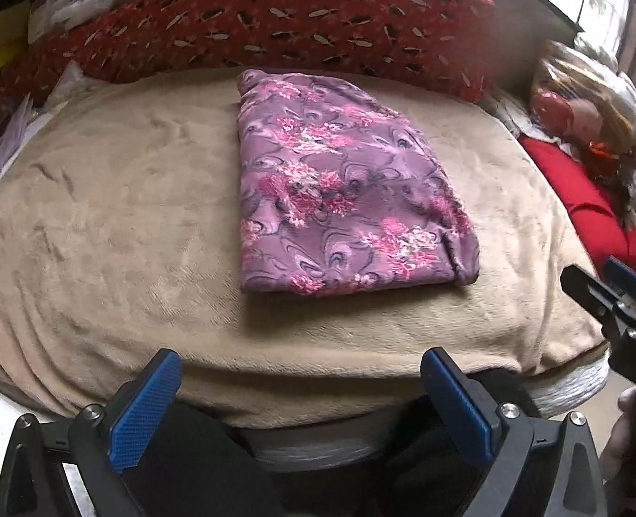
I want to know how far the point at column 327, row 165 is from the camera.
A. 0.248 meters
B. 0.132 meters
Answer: A
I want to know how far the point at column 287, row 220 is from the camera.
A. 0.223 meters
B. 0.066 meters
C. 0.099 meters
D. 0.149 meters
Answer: A
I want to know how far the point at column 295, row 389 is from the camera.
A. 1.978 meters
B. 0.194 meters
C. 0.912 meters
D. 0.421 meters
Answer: B
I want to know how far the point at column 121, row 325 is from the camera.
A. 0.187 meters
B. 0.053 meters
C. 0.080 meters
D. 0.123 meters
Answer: A
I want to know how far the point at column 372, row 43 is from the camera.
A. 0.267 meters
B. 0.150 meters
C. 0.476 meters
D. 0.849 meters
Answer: C
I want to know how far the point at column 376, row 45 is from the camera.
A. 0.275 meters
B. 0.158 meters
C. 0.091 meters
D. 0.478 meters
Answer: D
